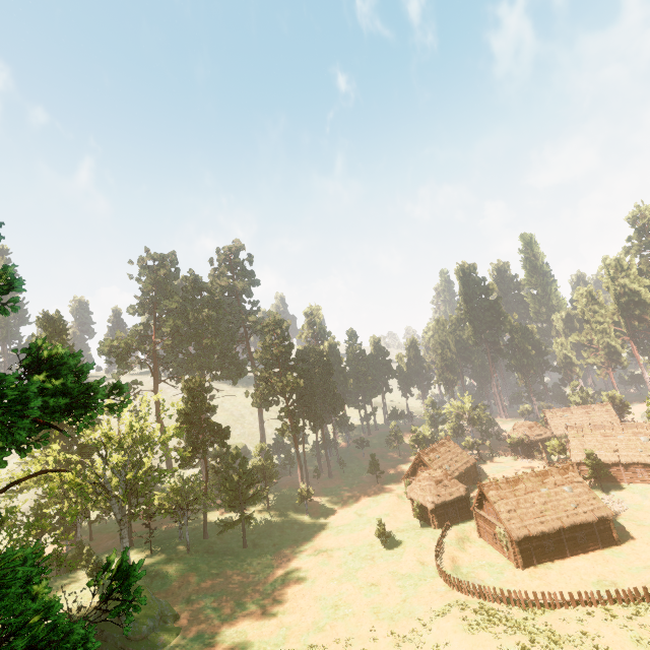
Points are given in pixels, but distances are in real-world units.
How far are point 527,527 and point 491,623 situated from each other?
14.7 meters

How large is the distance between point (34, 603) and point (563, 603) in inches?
1404

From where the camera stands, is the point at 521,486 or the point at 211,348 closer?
the point at 521,486

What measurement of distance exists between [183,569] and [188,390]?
22.9 m

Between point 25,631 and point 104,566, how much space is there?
1392 mm

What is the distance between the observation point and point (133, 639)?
30625 mm

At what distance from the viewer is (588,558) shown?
35.2 metres

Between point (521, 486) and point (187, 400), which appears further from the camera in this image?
point (187, 400)

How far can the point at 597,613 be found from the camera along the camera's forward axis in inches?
949

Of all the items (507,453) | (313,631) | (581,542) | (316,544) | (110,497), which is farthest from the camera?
(507,453)

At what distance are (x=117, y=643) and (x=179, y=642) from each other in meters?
5.46

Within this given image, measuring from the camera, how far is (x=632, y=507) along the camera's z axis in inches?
1731

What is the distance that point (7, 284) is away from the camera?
679cm

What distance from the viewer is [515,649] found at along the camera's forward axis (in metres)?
22.5

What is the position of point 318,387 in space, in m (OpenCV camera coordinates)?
(-1.51, 14.27, 74.25)

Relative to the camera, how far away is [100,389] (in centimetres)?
1109

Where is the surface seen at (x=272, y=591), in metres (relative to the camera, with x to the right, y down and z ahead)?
(-6.01, 30.63, 37.34)

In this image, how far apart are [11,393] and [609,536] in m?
54.0

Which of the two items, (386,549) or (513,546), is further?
(386,549)

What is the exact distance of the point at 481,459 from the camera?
230 feet

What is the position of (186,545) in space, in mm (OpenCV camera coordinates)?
(-19915, 31733, 46688)

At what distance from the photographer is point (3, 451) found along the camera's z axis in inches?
377

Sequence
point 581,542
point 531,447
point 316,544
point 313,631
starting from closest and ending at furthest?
1. point 313,631
2. point 581,542
3. point 316,544
4. point 531,447
